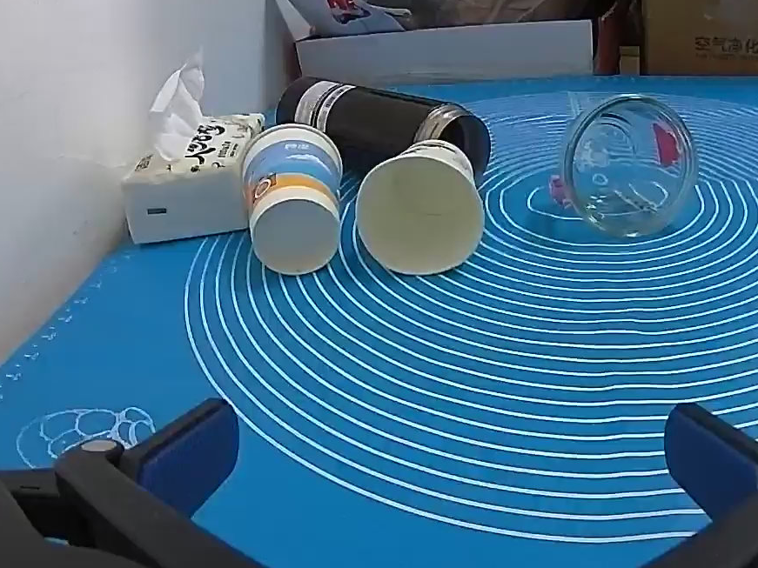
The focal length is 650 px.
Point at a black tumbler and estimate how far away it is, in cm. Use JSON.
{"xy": [370, 125], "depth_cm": 46.0}
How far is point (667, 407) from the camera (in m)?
0.248
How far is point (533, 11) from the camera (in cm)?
72.8
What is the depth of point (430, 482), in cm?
22.7
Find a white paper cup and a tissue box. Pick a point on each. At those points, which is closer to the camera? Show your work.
White paper cup: pixel (419, 204), depth ≈ 34.6 cm
Tissue box: pixel (191, 197), depth ≈ 41.6 cm
Compare the depths: 34.6 < 41.6
Answer: white paper cup
